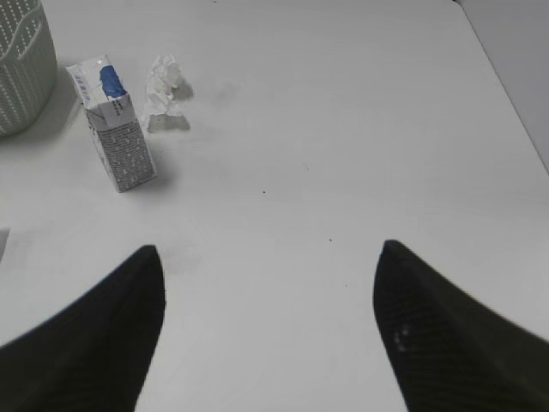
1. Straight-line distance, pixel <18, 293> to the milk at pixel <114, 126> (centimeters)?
around 15.3 centimeters
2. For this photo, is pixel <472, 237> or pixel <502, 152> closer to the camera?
pixel <472, 237>
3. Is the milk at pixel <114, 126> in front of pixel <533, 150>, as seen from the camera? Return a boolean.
true
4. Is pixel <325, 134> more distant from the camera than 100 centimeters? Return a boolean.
false
